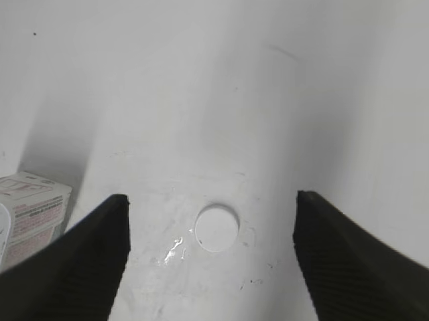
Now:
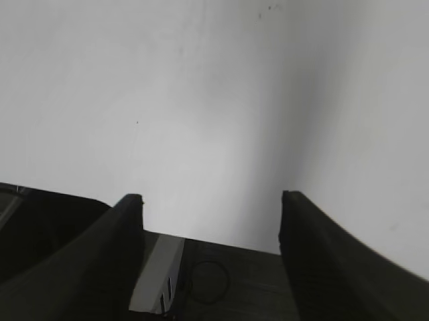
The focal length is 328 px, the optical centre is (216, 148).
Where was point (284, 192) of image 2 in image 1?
on the gripper
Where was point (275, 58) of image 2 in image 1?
out of view
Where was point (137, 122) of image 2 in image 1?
out of view
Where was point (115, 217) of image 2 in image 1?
on the gripper
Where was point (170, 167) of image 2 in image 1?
out of view
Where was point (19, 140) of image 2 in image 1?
out of view
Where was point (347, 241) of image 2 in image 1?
on the gripper
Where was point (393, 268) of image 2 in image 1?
on the gripper
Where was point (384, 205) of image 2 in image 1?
out of view
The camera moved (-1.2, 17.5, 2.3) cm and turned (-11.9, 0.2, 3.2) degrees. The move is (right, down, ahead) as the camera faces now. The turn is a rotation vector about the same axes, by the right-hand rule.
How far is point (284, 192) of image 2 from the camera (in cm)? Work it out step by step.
Same point in image 1: it moves with the camera, so can't triangulate
Depth ~ 32.2 cm
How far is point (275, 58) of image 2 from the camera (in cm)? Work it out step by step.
Same point in image 1: out of view, so can't triangulate
Depth ~ 29.8 cm
